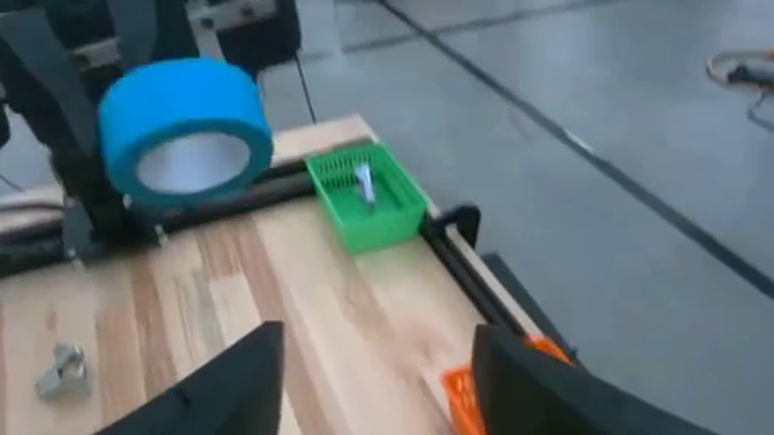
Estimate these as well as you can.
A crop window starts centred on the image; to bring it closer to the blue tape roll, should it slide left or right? Left
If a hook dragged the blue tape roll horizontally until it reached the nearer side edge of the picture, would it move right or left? Left
